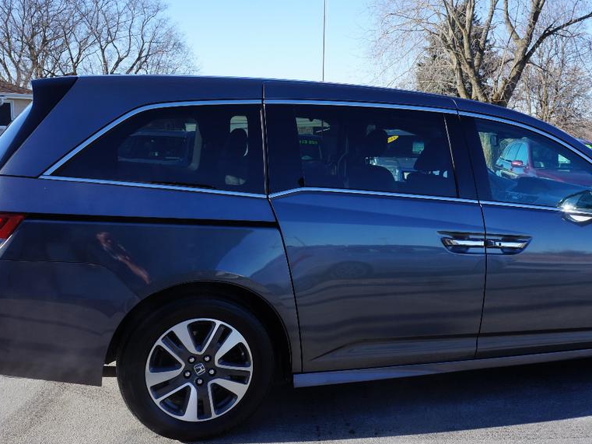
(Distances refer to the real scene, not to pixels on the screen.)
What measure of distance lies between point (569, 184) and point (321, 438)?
217 centimetres

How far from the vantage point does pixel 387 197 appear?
349 cm

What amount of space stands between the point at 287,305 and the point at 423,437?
104 cm

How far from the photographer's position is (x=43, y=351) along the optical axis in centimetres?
321

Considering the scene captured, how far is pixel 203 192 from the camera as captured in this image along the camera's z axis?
328 cm

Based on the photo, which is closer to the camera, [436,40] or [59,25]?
[436,40]

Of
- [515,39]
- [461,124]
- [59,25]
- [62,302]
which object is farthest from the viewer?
[59,25]

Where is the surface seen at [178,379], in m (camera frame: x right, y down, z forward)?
(-0.60, 0.81, 3.32)

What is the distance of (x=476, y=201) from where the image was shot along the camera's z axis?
3627 millimetres

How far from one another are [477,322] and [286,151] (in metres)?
1.46

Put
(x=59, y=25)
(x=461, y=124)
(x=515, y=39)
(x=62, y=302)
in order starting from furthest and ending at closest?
(x=59, y=25)
(x=515, y=39)
(x=461, y=124)
(x=62, y=302)

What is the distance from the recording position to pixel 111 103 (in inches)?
129

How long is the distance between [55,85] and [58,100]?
98 millimetres

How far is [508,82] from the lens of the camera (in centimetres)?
2277

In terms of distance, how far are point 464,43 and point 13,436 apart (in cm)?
2243

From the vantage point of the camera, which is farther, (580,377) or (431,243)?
(580,377)

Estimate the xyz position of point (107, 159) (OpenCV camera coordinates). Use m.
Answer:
(-0.93, -0.31, 3.23)

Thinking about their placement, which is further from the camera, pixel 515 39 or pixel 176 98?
pixel 515 39

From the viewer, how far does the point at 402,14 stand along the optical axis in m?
22.6

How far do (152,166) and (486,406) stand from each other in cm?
240

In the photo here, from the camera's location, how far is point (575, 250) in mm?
3715

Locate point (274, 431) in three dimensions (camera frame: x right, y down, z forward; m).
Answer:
(-0.12, 1.15, 3.51)

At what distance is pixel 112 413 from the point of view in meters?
3.72
